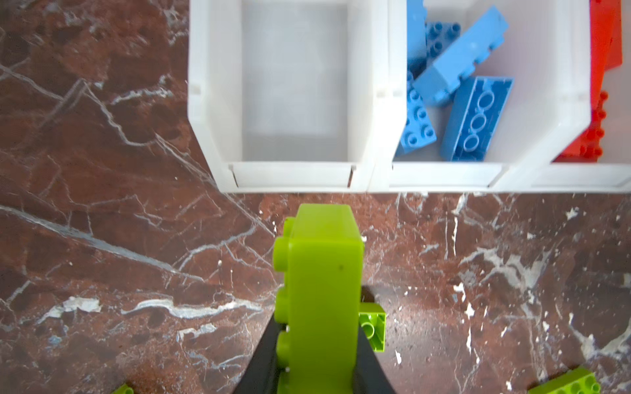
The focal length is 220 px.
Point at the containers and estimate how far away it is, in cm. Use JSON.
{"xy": [293, 177], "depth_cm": 17.2}
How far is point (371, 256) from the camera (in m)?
0.215
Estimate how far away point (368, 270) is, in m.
0.215
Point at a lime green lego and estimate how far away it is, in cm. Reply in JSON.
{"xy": [322, 299], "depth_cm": 5.9}
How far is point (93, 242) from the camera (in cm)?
20.1
